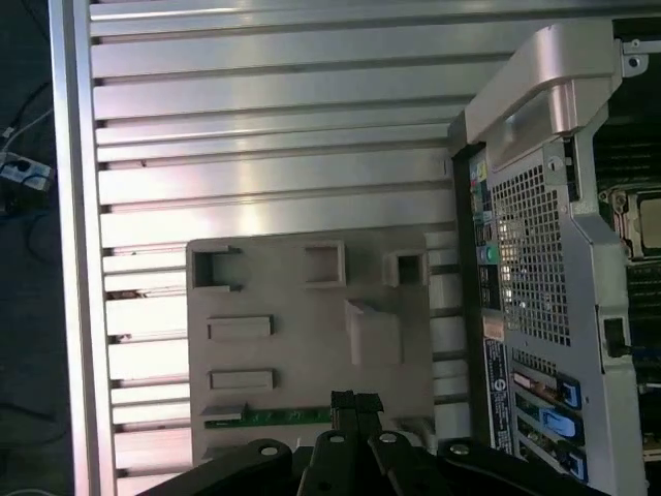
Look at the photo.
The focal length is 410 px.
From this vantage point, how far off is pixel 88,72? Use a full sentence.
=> The camera is separated from pixel 88,72 by 374mm.
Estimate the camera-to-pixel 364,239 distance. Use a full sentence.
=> Pixel 364,239 lies at roughly 370mm from the camera.
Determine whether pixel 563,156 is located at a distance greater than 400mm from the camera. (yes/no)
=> No
